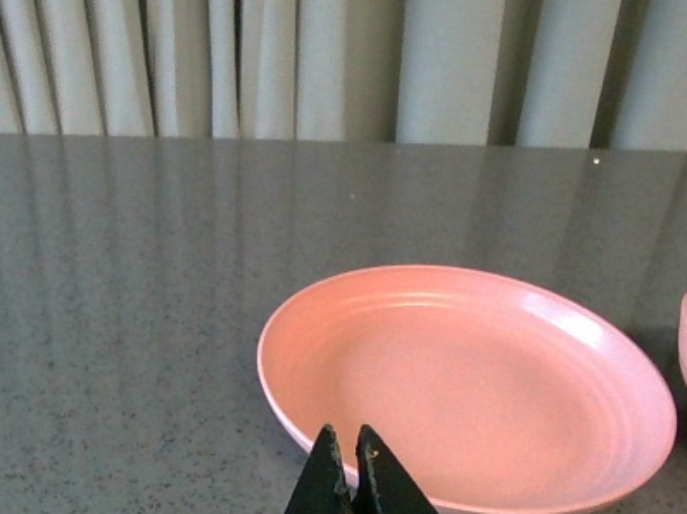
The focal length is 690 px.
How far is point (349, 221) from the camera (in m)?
0.555
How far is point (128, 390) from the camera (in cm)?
35.8
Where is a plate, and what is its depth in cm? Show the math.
Location: (525, 414)
Opposite edges: (268, 320), (660, 465)
Size in pixels = √((660 - 268)² + (465 - 320)²) = 418 px
Real size ≈ 18.9 cm
Depth = focal length · real size / size in pixels = 690 · 18.9 / 418 = 31.2 cm
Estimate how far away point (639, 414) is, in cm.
31.9
